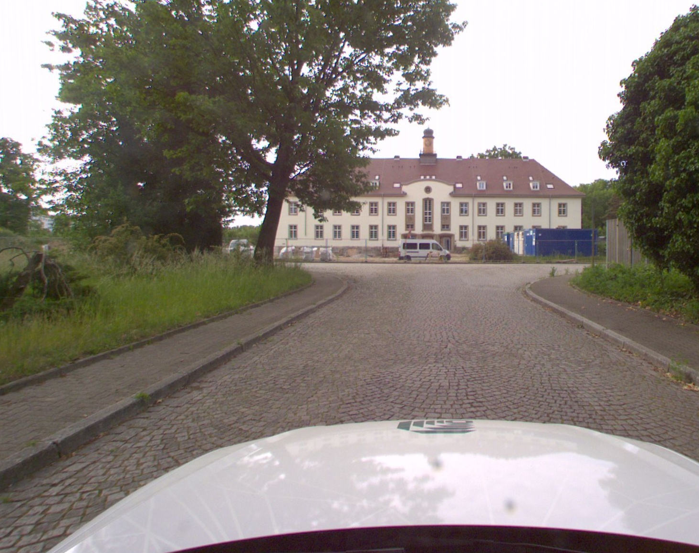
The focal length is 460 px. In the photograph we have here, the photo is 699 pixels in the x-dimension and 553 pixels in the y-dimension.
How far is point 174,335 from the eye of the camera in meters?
8.23

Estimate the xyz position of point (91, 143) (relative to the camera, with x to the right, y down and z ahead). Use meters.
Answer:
(-15.86, -8.40, 32.17)

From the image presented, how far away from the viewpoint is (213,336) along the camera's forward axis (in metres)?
8.07

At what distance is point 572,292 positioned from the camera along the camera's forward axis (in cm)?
1388

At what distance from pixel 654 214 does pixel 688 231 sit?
4.92 feet

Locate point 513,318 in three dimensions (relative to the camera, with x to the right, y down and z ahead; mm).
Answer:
(3490, 883, 9377)

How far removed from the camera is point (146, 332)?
7833 mm

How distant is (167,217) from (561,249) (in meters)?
33.8

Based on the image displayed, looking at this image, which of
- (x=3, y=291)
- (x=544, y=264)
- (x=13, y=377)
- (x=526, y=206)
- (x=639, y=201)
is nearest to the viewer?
(x=13, y=377)

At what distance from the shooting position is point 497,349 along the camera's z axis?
21.7ft

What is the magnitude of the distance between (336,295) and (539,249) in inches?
1300

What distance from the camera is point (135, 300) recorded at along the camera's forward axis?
8.62 metres

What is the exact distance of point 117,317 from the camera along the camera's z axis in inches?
332

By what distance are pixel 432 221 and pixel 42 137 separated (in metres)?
51.9

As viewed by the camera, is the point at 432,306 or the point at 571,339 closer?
the point at 571,339

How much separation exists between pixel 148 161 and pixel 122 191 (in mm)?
3147

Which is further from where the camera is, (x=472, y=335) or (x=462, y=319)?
(x=462, y=319)

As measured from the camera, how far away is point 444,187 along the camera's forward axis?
239ft

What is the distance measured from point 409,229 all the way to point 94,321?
68.5 m

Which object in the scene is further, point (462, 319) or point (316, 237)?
point (316, 237)

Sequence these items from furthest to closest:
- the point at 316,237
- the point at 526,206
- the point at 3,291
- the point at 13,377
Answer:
the point at 316,237, the point at 526,206, the point at 3,291, the point at 13,377

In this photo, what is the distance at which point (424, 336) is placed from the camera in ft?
24.9

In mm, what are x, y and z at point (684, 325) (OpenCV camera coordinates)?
(6205, 924, 7692)
